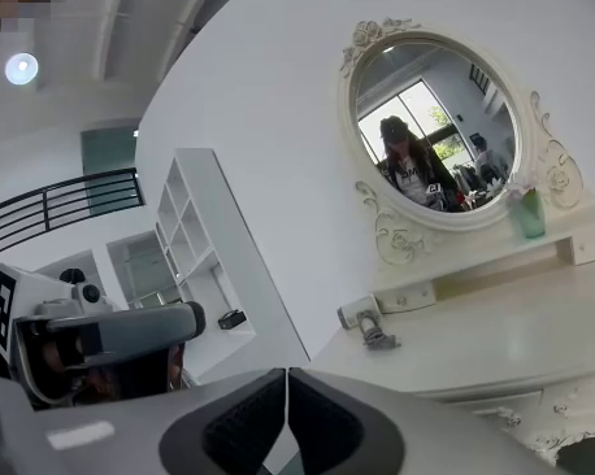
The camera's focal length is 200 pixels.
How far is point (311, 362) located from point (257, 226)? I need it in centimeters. 77.5 centimeters or so.
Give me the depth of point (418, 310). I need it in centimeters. The depth is 46.9 centimeters.
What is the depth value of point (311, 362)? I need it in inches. Around 17.8 inches.
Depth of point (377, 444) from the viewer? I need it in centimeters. 3.6 centimeters, roughly.
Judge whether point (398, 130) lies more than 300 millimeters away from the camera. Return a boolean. true
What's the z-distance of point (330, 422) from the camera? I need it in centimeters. 5.8 centimeters.
